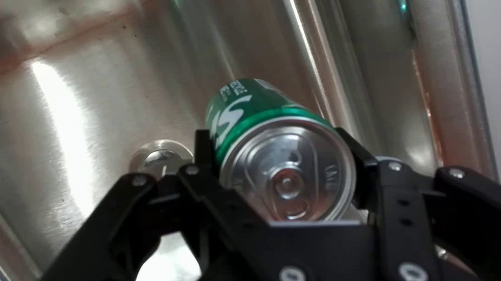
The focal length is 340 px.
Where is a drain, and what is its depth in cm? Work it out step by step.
Position in the image: (160, 154)
Edges: (129, 169), (186, 148)
Span in the image = √((186 - 129)² + (169 - 148)²) = 61 px
Physical span ≈ 5.5 cm
Depth = focal length × physical span / span in the image = 340 × 5.5 / 61 = 30.7 cm
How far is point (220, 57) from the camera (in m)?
0.288
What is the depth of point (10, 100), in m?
0.281
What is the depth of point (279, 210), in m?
0.141
